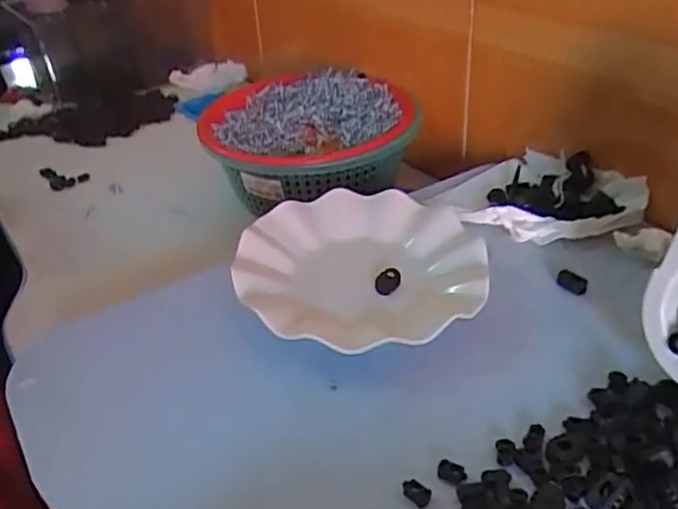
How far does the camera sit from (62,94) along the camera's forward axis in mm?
1165

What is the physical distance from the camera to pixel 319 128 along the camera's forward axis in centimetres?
71.2

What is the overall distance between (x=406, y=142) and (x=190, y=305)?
0.307 metres

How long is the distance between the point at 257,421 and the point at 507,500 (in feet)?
0.494

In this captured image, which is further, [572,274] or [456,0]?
[456,0]

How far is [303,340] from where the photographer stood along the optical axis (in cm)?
41.4

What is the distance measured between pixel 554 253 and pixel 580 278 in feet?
0.161

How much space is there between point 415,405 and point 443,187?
0.841ft

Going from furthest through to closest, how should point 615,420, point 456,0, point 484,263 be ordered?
point 456,0 > point 484,263 > point 615,420

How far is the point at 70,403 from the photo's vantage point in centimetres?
41.1

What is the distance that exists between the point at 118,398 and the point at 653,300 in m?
0.332

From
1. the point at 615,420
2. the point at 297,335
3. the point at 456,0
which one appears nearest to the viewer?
the point at 615,420

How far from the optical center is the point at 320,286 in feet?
1.593

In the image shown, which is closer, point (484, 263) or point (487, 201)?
point (484, 263)

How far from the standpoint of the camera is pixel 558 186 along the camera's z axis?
547 millimetres

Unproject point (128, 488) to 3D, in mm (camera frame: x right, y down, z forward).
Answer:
(-119, 132, 368)

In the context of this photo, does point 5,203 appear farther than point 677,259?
Yes

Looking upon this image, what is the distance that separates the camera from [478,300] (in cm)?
43.2

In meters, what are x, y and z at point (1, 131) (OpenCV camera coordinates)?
(-0.519, -0.189, 0.997)

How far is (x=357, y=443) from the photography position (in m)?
0.376

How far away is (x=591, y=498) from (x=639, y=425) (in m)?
0.059

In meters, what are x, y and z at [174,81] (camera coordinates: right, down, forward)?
(-0.293, -0.308, 1.158)

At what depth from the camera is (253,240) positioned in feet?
1.678
